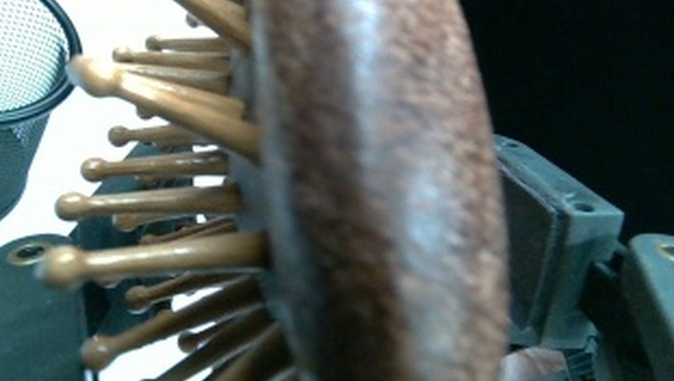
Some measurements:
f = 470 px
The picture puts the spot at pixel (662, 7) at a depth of 945 mm.
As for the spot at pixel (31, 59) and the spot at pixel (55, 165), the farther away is the spot at pixel (55, 165).
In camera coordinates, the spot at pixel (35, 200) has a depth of 238 mm.
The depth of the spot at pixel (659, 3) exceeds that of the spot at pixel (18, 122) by 789 mm.
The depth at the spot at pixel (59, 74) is 186 mm.
